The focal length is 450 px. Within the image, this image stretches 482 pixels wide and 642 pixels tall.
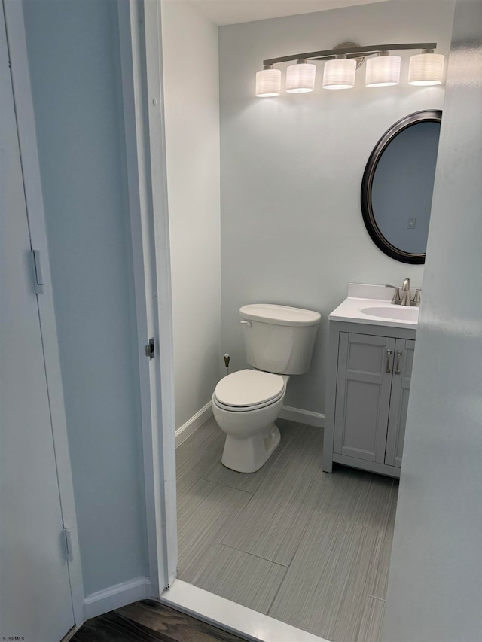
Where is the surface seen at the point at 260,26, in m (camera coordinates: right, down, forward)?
(0.11, -1.65, 2.51)

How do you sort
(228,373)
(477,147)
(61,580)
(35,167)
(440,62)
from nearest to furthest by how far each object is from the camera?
(477,147)
(35,167)
(61,580)
(440,62)
(228,373)

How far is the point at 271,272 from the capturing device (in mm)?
2844

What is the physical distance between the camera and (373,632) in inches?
60.3

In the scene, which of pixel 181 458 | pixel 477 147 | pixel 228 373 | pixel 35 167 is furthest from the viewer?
pixel 228 373

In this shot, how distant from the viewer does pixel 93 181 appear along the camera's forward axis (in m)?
1.28

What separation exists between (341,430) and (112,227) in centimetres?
162

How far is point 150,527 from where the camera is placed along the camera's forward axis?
1.59 meters

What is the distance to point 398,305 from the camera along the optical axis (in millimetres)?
2455

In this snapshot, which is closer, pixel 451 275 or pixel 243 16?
pixel 451 275

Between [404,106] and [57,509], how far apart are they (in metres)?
2.42

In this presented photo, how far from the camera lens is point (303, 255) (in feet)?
8.98

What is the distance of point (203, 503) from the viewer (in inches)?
86.3

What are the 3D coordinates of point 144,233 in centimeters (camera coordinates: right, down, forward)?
(-28, -26, 133)

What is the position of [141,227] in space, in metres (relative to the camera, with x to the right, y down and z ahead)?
(-0.29, -0.27, 1.31)

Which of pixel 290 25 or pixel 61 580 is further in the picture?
pixel 290 25

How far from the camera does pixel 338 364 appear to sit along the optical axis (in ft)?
7.50

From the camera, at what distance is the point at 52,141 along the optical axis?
1.22 m

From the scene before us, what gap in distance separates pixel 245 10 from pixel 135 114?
159cm

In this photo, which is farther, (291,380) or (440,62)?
(291,380)

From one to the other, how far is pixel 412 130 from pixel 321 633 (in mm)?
2330

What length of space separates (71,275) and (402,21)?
6.89ft

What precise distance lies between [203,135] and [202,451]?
6.07ft
